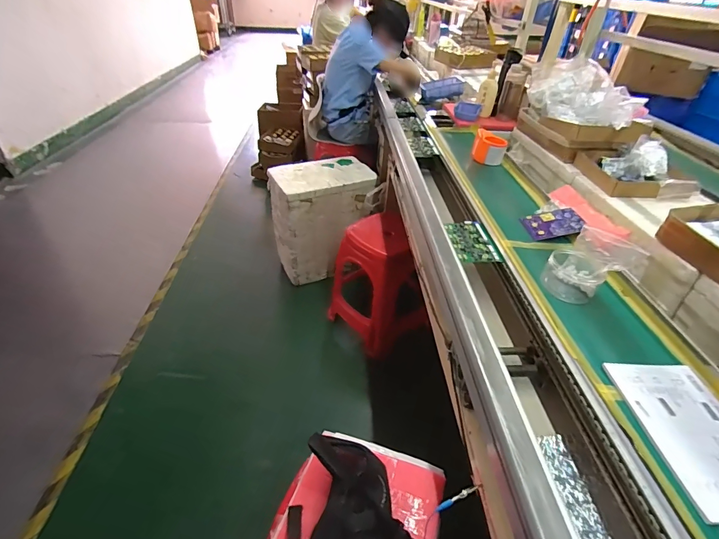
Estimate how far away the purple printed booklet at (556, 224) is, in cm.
87.6
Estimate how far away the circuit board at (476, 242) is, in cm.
84.5
